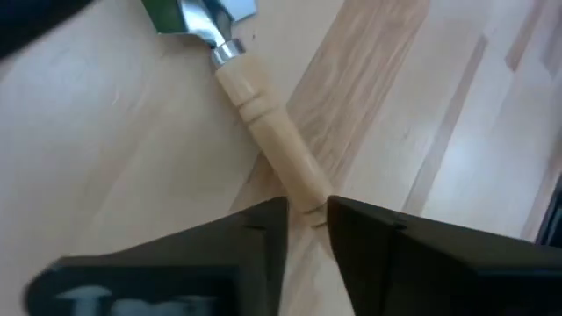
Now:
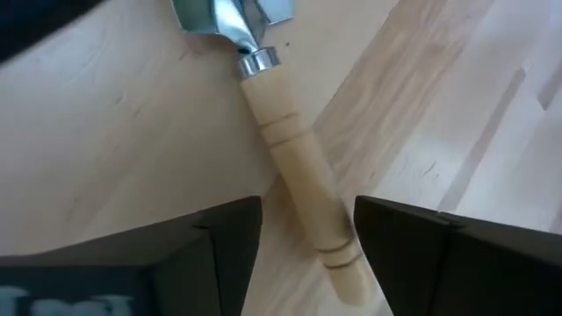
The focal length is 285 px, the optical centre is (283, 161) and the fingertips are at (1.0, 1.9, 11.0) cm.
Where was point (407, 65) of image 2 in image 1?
[370, 41]
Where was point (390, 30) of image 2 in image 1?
[349, 11]
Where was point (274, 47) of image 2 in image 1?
[239, 39]
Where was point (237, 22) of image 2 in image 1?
[205, 21]
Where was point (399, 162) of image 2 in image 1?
[375, 130]
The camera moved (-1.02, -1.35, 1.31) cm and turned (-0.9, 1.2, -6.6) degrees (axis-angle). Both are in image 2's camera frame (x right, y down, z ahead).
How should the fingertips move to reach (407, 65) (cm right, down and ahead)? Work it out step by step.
In image 1: (370, 41)
Lens distortion: small
Corrected for the turn = (370, 41) rotated by (0.9, -1.2, 6.6) degrees = (377, 47)
Parallax in x = 377 - 407 = -30 px
Pixels from centre = 377 - 283 = 94 px
Depth = (focal length * move right - pixels from centre * move ahead) / parallax = (285 * (-1.02) - 94 * 1.31) / (-30) = (-290.7 - 123.14) / (-30) = -413.84 / (-30) = 13.8 cm
Right of the camera = (x - centre x) * depth / focal length = (407 - 283) * 13.8 / 285 = 6.0 cm
Down from the camera = (y - centre y) * depth / focal length = (65 - 161) * 13.8 / 285 = -4.6 cm
Offset = (right, down, depth) - fingertips = (6.0, -4.6, 13.8) - (1.0, 1.9, 11.0) = (5.0, -6.5, 2.8) cm
Between the fingers? no
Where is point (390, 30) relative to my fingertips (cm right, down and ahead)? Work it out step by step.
In image 1: (349, 11)
Lens distortion: small
Corrected for the turn = (349, 11) rotated by (0.9, -1.2, 6.6) degrees = (360, 14)
Parallax in x = 360 - 390 = -30 px
Pixels from centre = 360 - 283 = 77 px
Depth = (focal length * move right - pixels from centre * move ahead) / parallax = (285 * (-1.02) - 77 * 1.31) / (-30) = (-290.7 - 100.87) / (-30) = -391.57 / (-30) = 13.1 cm
Right of the camera = (x - centre x) * depth / focal length = (390 - 283) * 13.1 / 285 = 4.9 cm
Down from the camera = (y - centre y) * depth / focal length = (30 - 161) * 13.1 / 285 = -6.0 cm
Offset = (right, down, depth) - fingertips = (4.9, -6.0, 13.1) - (1.0, 1.9, 11.0) = (3.9, -7.9, 2.1) cm
Between the fingers? no
